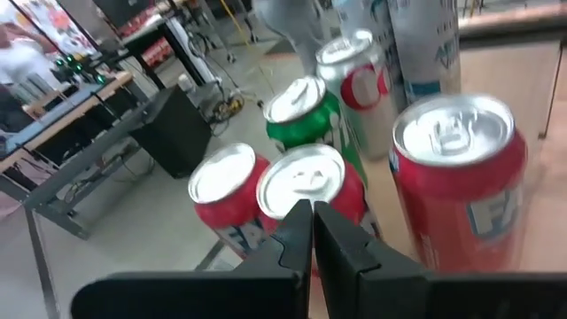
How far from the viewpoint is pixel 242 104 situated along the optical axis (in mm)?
2900

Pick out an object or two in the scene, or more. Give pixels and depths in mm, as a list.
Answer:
- red cans [306,181]: 159 mm

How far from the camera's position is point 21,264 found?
2536 millimetres

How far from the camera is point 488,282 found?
34mm

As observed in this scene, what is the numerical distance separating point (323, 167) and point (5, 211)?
4782mm

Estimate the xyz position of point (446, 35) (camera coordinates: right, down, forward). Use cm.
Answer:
(15.1, -11.9, 26.7)

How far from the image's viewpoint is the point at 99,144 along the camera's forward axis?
2320 millimetres

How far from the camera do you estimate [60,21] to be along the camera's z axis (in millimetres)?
3358

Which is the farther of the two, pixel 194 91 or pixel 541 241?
pixel 194 91

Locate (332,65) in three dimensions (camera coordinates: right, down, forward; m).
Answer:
(0.041, -0.086, 0.254)

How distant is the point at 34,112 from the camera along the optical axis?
2.147 m

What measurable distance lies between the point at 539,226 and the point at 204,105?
3.097 m

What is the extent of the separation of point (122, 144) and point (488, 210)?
9.976ft

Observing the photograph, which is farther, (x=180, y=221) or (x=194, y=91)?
(x=194, y=91)

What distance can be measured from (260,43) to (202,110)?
4.812 feet

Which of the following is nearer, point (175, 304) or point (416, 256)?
point (175, 304)

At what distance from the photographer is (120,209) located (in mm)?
2463

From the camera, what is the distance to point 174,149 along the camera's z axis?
7.107 ft
